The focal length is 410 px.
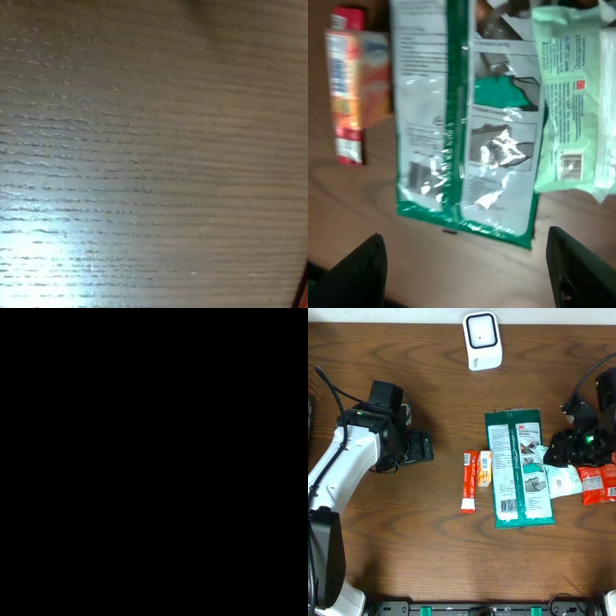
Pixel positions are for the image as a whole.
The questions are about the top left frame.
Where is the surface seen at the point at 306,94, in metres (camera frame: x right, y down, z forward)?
(0.063, -0.025, 0.173)

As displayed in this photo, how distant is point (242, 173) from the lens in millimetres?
176

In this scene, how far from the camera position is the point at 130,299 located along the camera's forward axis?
0.180m

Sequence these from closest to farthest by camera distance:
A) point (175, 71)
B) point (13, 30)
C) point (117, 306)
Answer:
point (13, 30) < point (175, 71) < point (117, 306)

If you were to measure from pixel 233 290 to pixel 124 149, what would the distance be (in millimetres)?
91

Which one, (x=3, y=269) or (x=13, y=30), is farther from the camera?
(x=3, y=269)

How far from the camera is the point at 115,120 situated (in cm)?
15.1

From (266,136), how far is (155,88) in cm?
5.4

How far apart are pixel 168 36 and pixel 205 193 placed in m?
0.067

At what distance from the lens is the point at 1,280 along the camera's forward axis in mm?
159

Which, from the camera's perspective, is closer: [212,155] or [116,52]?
[116,52]

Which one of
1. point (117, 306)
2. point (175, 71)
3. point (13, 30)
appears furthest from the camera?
point (117, 306)

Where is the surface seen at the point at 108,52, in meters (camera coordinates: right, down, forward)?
(-0.016, -0.035, 0.143)

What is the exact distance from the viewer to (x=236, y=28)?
154 millimetres

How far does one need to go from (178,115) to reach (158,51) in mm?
26

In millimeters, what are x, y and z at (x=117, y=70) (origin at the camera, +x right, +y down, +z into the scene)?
(-13, -30, 146)

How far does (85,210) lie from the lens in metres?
0.160

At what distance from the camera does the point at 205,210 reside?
177 millimetres

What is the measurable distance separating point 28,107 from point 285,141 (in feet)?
0.348

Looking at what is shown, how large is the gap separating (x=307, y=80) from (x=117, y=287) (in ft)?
0.382

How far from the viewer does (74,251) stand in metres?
0.164

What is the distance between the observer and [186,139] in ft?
0.535

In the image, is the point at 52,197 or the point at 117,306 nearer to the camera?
the point at 52,197
